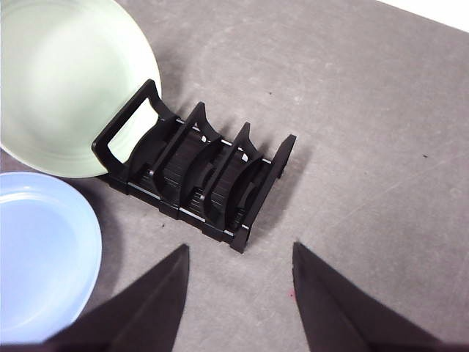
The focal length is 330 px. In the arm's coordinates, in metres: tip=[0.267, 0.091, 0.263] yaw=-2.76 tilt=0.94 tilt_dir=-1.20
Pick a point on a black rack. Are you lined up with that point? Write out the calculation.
Black rack: pixel (210, 182)
Going straight down, the gripper lands at: (233, 337)
Error right in the image ≈ -0.026 m
Error up in the image ≈ 0.124 m
Image right, in the arm's axes = (cos(yaw), sin(yaw)) = (cos(-2.76), sin(-2.76)) = (-0.928, -0.372)
Image up, in the arm's axes = (-sin(yaw), cos(yaw)) = (0.372, -0.928)
Move = error right * image right + error up * image up = -0.026 * (-0.928, -0.372) + 0.124 * (0.372, -0.928) = (0.070, -0.105) m
New position = tip + move = (0.267, 0.091) + (0.070, -0.105) = (0.337, -0.014) m
Distance to move = sqrt(0.070^2 + (-0.105)^2) = 0.126 m
Lined up (within 0.02 m)? 0.126 >= 0.02, so no
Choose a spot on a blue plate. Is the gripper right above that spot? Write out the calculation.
Blue plate: pixel (49, 226)
Going straight down, the gripper lands at: (233, 337)
Error right in the image ≈ -0.200 m
Error up in the image ≈ 0.102 m
Image right, in the arm's axes = (cos(yaw), sin(yaw)) = (cos(-2.76), sin(-2.76)) = (-0.928, -0.372)
Image up, in the arm's axes = (-sin(yaw), cos(yaw)) = (0.372, -0.928)
Move = error right * image right + error up * image up = -0.200 * (-0.928, -0.372) + 0.102 * (0.372, -0.928) = (0.224, -0.020) m
New position = tip + move = (0.267, 0.091) + (0.224, -0.020) = (0.491, 0.071) m
Distance to move = sqrt(0.224^2 + (-0.020)^2) = 0.225 m
Lined up (within 0.02 m)? 0.225 >= 0.02, so no
